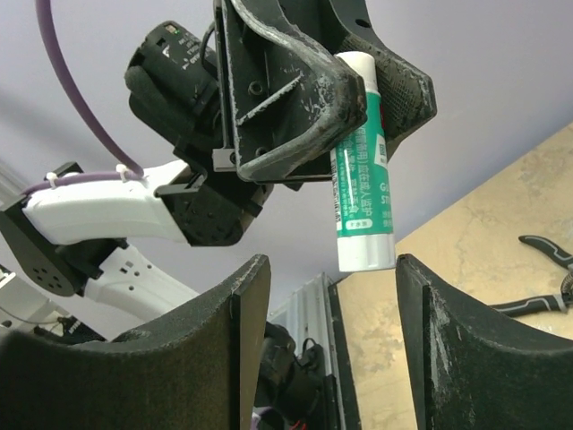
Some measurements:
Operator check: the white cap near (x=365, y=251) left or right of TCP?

right

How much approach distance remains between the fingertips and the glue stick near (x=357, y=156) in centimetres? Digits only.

1.8

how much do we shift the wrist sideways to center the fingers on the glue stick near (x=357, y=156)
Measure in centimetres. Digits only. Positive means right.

+0.8

